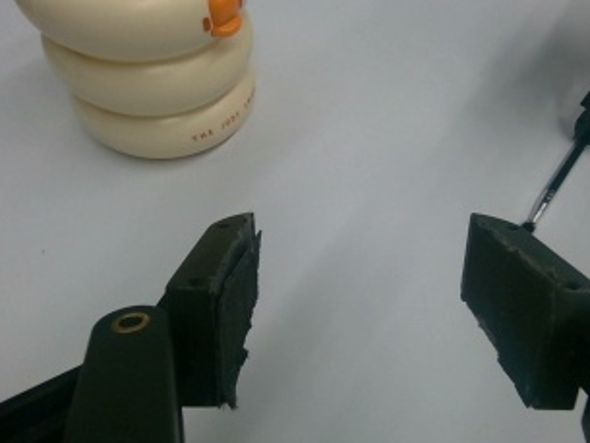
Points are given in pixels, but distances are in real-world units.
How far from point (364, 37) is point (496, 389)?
0.258 m

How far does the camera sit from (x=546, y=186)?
0.828ft

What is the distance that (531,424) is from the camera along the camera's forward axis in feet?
0.593

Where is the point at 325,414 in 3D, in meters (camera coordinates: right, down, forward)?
(0.014, 0.083, 0.180)

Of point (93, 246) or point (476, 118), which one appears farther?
point (476, 118)

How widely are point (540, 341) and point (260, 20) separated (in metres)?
0.313

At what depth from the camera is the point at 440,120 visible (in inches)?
10.89

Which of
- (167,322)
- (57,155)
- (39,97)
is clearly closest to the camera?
(167,322)

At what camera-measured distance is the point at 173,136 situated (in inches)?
8.75

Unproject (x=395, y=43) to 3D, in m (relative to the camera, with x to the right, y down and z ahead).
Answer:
(0.078, -0.137, 0.317)

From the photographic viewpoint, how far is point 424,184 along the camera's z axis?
248 millimetres

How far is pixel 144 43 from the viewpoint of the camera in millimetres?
174

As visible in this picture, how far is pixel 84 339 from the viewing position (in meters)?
0.192

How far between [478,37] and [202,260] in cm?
33.6

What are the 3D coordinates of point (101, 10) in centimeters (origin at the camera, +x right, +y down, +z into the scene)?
(-7.4, -8.1, 16.6)

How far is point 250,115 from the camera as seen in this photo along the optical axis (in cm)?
26.8

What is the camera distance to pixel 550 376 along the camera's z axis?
7.0cm

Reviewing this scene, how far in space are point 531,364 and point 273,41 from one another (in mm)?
289

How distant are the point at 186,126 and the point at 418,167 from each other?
13.7 cm

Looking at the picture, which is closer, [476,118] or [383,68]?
[476,118]

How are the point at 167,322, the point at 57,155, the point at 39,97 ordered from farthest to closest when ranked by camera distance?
the point at 39,97, the point at 57,155, the point at 167,322

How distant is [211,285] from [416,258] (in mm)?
169

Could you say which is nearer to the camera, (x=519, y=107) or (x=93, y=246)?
(x=93, y=246)
